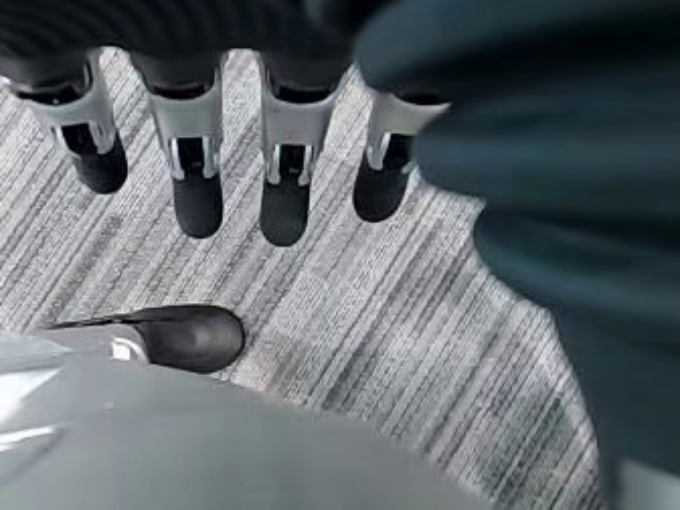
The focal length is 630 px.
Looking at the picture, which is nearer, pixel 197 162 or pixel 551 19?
pixel 551 19

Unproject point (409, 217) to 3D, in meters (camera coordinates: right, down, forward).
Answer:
(0.060, -0.032, 0.579)

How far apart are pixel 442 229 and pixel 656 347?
51.2 cm

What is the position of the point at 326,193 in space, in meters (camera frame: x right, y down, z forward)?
(-0.013, -0.055, 0.576)

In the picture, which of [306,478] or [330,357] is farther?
[330,357]

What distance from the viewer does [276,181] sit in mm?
173

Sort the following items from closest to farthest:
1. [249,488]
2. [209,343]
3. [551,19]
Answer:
[551,19] → [249,488] → [209,343]

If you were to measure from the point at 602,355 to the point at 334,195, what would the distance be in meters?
0.497

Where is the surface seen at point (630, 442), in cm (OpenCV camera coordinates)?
(3.7, 2.4, 8.5)

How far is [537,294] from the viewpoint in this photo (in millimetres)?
83

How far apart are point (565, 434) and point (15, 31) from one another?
587mm

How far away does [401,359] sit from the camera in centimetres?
56.3

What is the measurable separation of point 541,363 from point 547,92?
1.831 ft

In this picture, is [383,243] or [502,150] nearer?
[502,150]

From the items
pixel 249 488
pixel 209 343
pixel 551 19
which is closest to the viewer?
pixel 551 19

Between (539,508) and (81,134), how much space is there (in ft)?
1.802

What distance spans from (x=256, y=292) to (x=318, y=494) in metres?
0.391

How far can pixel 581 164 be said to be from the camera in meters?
0.065

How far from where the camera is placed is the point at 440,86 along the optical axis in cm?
7.2

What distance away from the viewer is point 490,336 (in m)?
0.582

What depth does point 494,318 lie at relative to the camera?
0.584 m

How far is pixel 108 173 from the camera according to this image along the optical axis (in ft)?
0.539

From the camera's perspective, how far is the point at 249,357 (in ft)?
1.783
